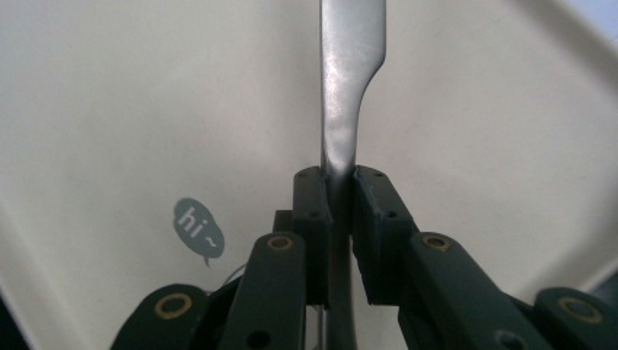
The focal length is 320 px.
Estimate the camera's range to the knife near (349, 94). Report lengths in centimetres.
9.6
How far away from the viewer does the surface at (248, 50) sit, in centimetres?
15.8
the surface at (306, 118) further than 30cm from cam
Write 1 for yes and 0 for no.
0
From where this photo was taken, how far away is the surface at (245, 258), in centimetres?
14.6
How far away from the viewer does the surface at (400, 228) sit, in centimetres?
7.5
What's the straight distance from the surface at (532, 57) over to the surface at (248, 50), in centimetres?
13.2
